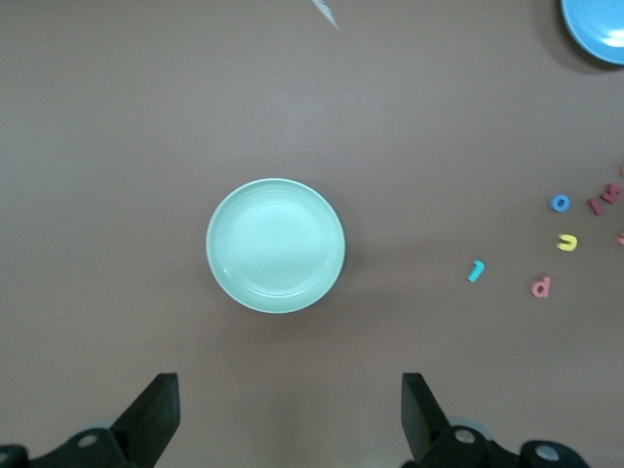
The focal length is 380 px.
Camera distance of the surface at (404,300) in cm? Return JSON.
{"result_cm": 58}
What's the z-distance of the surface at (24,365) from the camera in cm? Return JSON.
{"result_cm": 59}
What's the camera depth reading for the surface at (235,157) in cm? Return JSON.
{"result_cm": 54}
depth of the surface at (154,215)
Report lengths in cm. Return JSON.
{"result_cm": 56}
